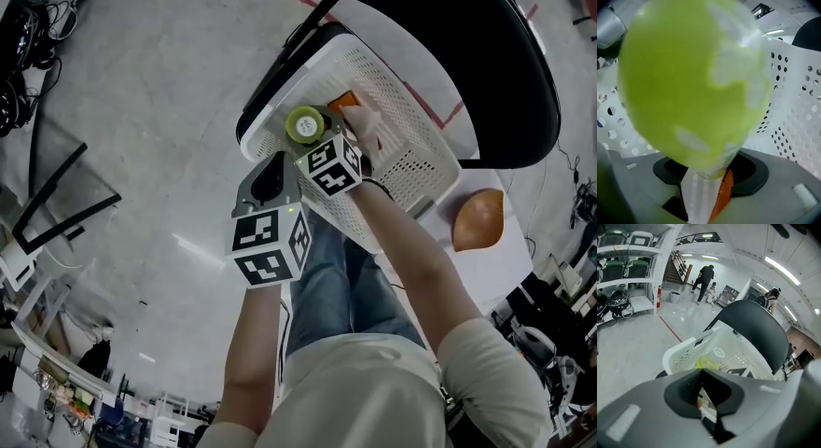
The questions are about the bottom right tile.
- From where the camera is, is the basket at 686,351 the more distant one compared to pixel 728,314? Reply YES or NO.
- NO
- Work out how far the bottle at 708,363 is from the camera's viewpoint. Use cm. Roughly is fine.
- Approximately 14 cm
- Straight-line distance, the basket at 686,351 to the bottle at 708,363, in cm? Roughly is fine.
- Approximately 6 cm
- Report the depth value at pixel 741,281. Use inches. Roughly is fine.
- Approximately 110 in
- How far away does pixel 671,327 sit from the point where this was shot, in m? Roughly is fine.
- Approximately 0.93 m
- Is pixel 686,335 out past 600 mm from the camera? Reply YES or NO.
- YES
